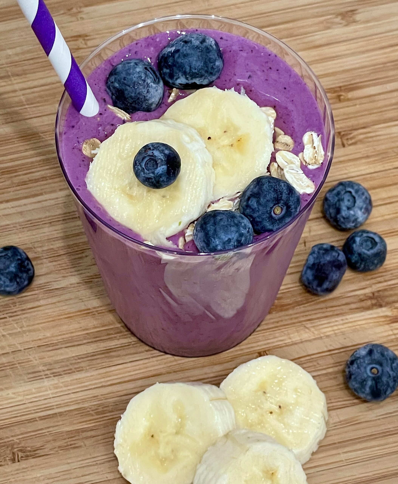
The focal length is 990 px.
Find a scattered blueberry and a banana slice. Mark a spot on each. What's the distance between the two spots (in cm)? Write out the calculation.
Scattered blueberry: at (190, 61), depth ≈ 28.8 cm
Banana slice: at (143, 199), depth ≈ 27.5 cm
Difference in the image plane ≈ 4.3 cm
Depth difference = 28.8 - 27.5 = 1.3 cm
Distance = √(difference in the image plane² + depth difference²) = √(4.3² + 1.3²) = 4.5 cm
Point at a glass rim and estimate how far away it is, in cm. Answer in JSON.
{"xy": [225, 21], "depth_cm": 30.5}
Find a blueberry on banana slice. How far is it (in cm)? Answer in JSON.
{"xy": [156, 165], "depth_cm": 26.3}
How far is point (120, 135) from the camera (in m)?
0.279
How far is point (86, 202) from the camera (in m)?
0.277
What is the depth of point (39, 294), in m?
0.350
